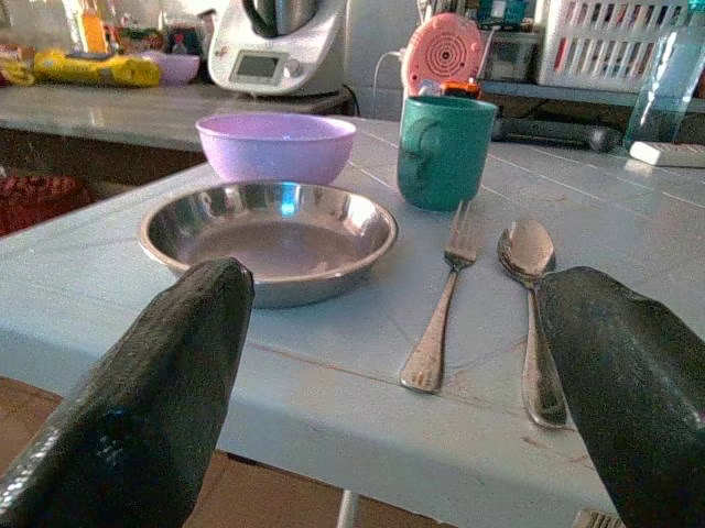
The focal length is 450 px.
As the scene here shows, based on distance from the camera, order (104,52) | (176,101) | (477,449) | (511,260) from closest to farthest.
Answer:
(477,449), (511,260), (176,101), (104,52)

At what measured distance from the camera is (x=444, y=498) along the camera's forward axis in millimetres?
174

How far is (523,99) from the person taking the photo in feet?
2.631

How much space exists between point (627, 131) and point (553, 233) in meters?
0.481

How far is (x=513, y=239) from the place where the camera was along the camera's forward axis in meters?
0.328

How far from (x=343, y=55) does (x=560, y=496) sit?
3.386 ft

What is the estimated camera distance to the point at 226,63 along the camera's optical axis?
3.179 ft

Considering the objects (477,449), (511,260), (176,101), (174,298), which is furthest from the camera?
(176,101)

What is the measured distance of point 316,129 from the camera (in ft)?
1.558

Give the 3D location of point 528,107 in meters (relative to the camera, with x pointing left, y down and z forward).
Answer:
(-0.312, -0.272, 0.802)

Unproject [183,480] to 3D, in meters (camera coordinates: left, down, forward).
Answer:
(0.026, 0.033, 0.066)

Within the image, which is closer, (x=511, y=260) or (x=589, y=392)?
(x=589, y=392)

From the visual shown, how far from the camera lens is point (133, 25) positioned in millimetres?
1188

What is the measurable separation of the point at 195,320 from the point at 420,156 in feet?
1.094

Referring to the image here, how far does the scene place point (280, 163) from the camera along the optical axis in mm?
359

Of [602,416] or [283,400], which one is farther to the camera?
[283,400]

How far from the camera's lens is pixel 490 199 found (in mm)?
450

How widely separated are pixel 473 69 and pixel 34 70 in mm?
962

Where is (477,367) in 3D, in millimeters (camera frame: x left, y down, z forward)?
(-57, 51, 208)

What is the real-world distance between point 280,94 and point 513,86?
0.459 meters

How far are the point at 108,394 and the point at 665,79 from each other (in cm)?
86.8

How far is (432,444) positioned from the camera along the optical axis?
0.173 m

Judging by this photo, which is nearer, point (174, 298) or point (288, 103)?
point (174, 298)
